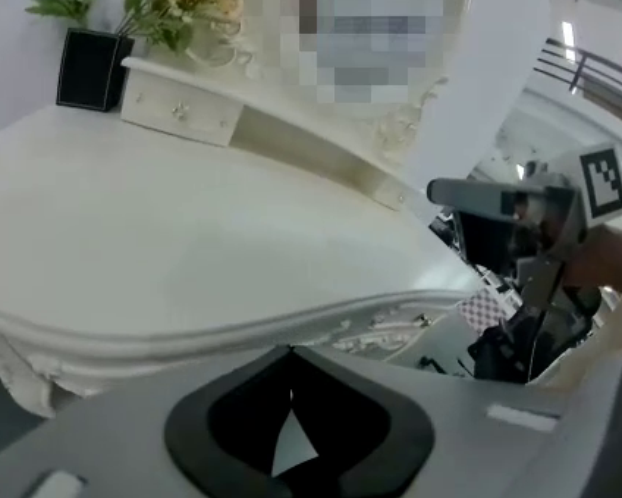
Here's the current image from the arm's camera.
Question: Is it the case that the spot at (x=154, y=201) lies farther from the camera than the spot at (x=389, y=293)? Return a boolean.
Answer: False

Question: Which is the far one, the small drawer at pixel (x=181, y=109) or the spot at (x=140, y=235)?
Answer: The small drawer at pixel (x=181, y=109)

Question: Can you tell how far the spot at (x=165, y=222) is from the camera in m? A rough figure will do.
Answer: 0.16 m

Question: Is it the spot at (x=217, y=203) or the spot at (x=160, y=271) that's closer to the camera?
Answer: The spot at (x=160, y=271)

Question: What distance separates the spot at (x=377, y=163) from the camera in m? A rough figure will do.
Answer: 0.49 m

Question: The spot at (x=217, y=203) and the small drawer at pixel (x=181, y=109): distance in m? A rough figure will do.
Answer: 0.18 m

